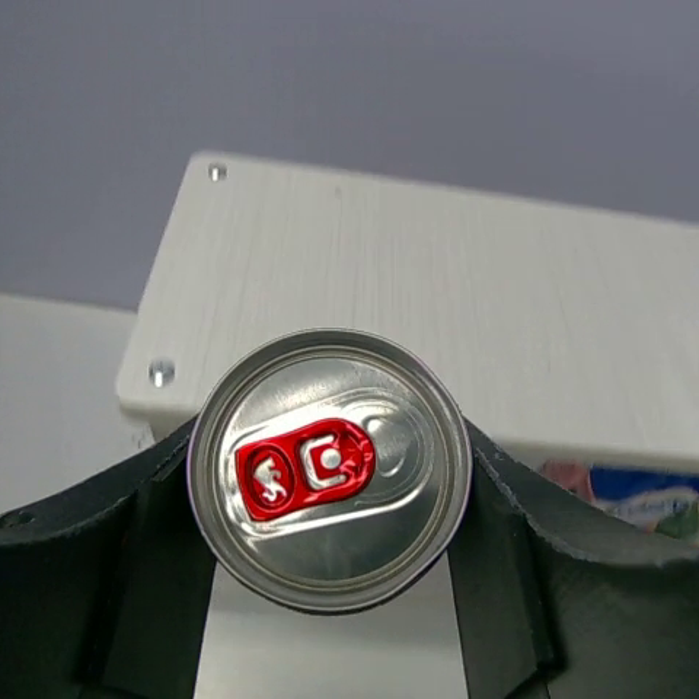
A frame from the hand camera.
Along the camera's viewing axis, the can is 0.105m out.
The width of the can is 0.053m.
